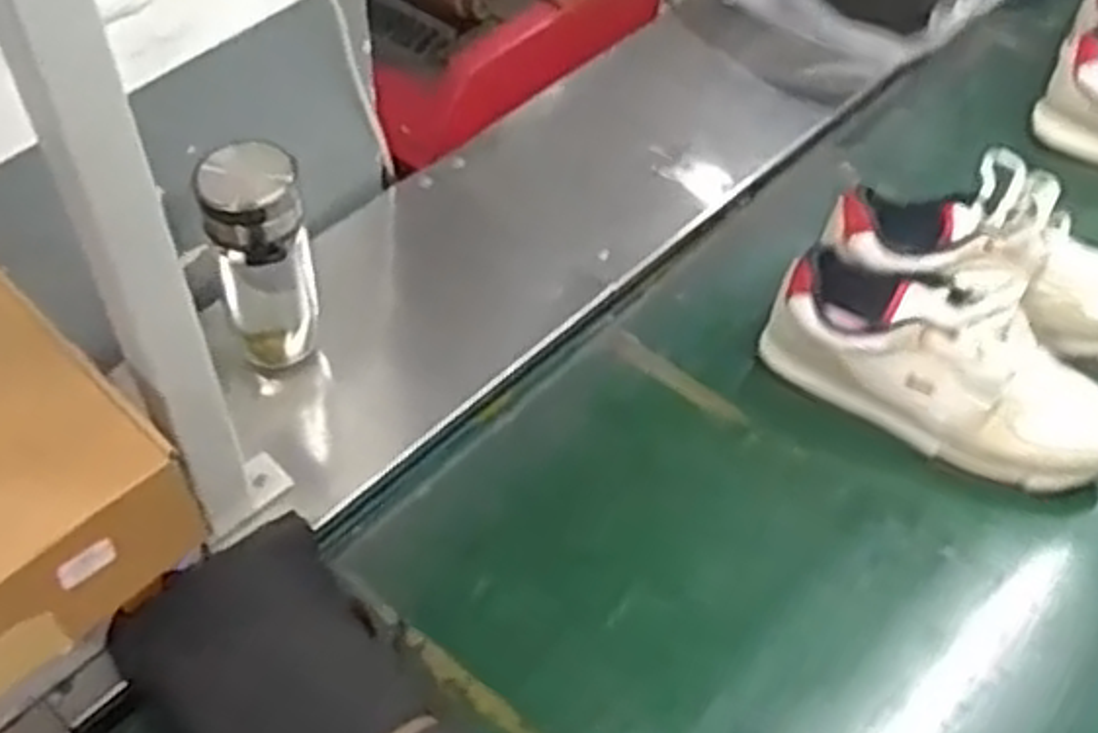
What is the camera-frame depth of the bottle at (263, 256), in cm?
95.5
